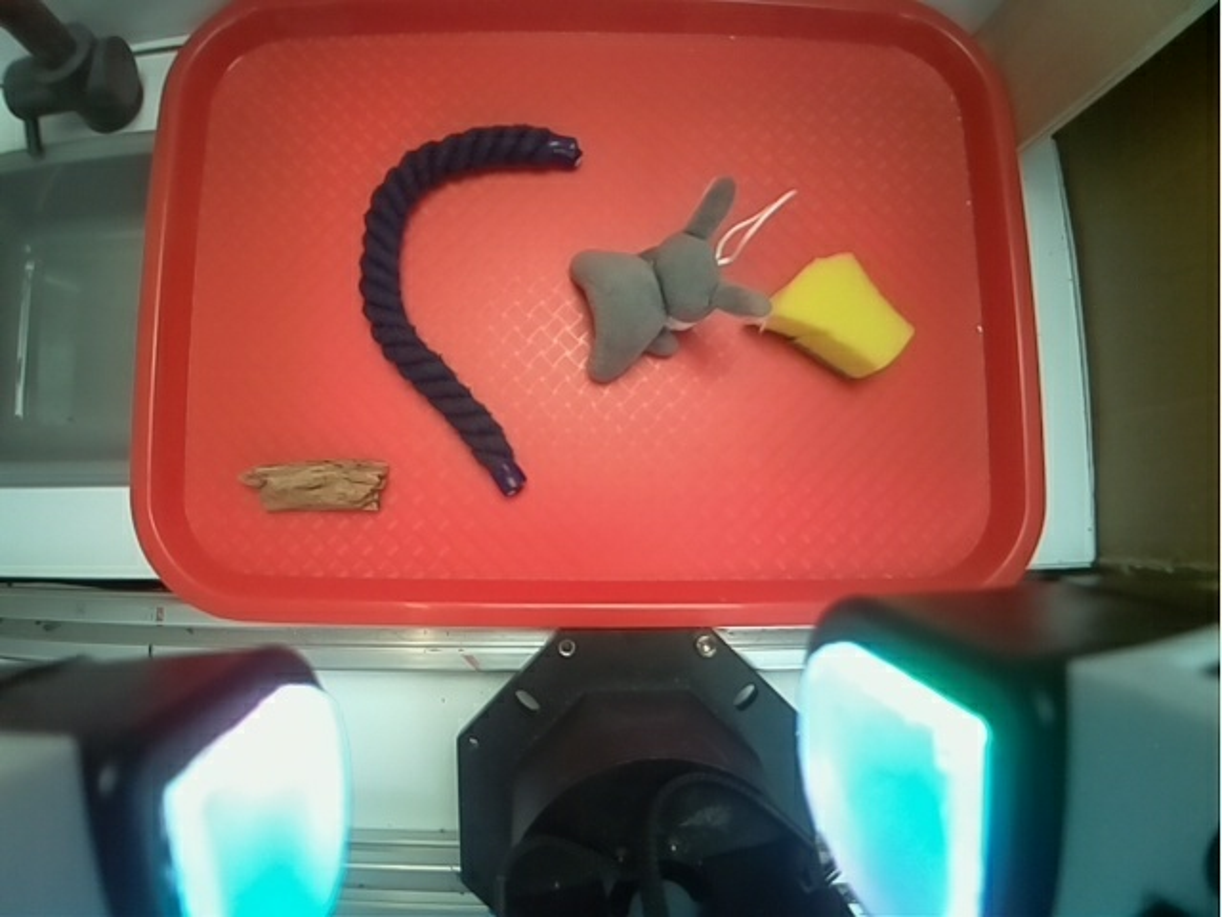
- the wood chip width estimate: 2.1 cm
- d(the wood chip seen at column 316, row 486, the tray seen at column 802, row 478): 21.2 cm
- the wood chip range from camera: 26.4 cm
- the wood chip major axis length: 6.1 cm
